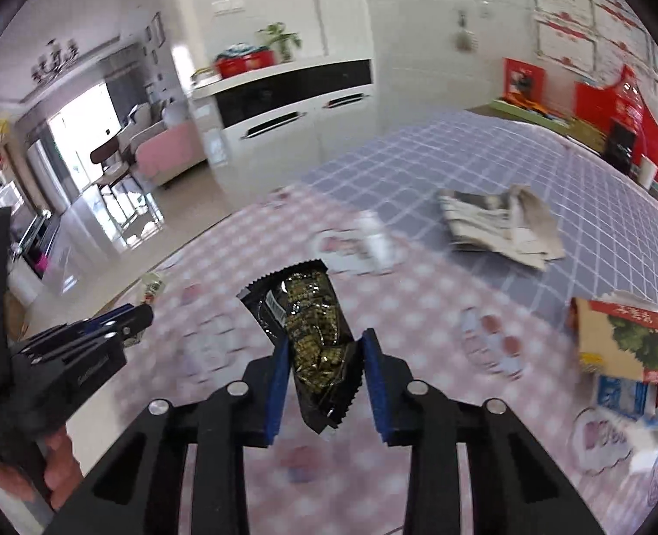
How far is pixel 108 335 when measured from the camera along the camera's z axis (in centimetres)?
9.9

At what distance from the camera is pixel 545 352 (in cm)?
15.1

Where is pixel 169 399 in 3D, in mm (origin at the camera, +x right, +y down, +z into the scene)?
(-127, 106, 166)

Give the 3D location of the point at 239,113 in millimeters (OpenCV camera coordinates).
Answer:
(-338, -588, 856)

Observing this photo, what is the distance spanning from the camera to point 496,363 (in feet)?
0.516

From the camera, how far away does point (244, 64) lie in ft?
2.658

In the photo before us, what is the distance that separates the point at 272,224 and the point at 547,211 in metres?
0.316

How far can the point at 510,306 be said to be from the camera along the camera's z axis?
0.613 ft

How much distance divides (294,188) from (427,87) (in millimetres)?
1151

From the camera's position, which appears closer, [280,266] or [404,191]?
[280,266]

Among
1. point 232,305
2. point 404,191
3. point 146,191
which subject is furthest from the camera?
point 146,191

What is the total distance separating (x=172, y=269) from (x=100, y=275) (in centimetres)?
198.1

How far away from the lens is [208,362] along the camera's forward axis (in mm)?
189

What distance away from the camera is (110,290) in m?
1.345

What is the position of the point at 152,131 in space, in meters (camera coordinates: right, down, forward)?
(-2.444, -1.902, 2.742)

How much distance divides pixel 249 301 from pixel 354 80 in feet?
4.530

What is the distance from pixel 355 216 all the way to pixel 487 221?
0.148 metres

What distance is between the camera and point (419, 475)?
42 millimetres

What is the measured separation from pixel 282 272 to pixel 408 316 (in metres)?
0.108

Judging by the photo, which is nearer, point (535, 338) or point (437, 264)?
point (535, 338)

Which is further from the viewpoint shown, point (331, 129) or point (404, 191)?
point (331, 129)

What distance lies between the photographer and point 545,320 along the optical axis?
16.9cm

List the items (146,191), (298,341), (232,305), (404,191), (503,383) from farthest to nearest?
(146,191)
(404,191)
(232,305)
(503,383)
(298,341)
